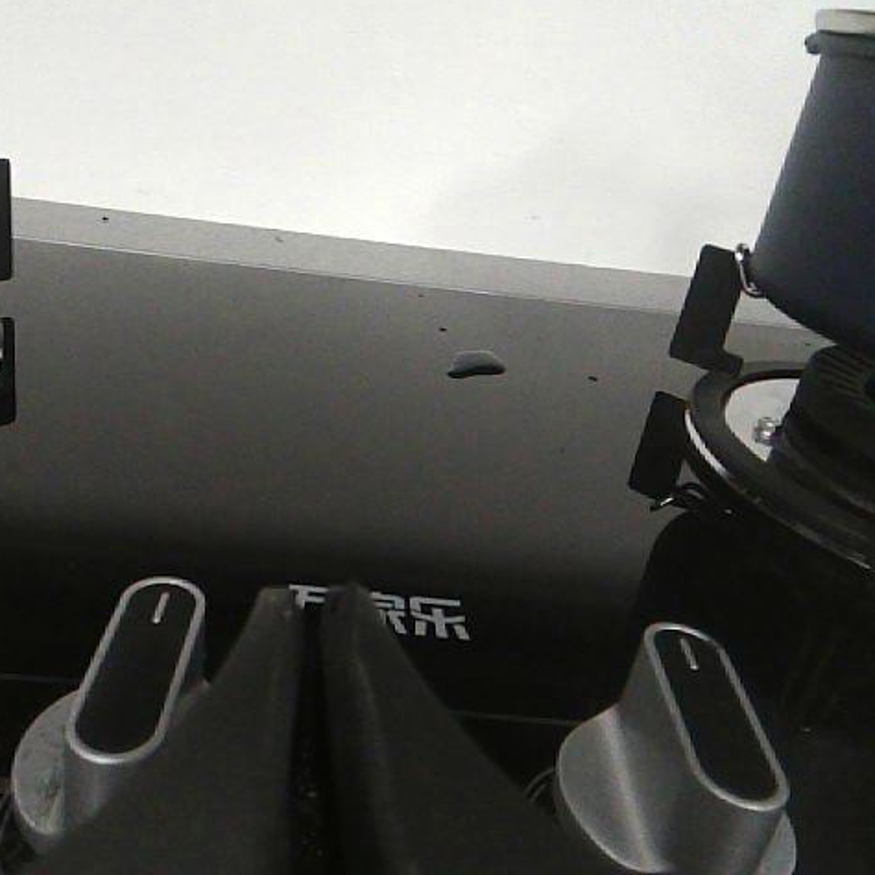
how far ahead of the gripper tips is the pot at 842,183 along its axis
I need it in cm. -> Close to 18.2 cm.
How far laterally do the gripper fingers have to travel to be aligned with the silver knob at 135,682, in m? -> I'd say 0.029 m to the left.
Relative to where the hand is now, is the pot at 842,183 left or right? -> Right.
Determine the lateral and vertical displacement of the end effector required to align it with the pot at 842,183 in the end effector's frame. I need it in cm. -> It's 16.1 cm to the right and 3.5 cm up.
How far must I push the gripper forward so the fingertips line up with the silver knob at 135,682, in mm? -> The silver knob at 135,682: 26 mm.
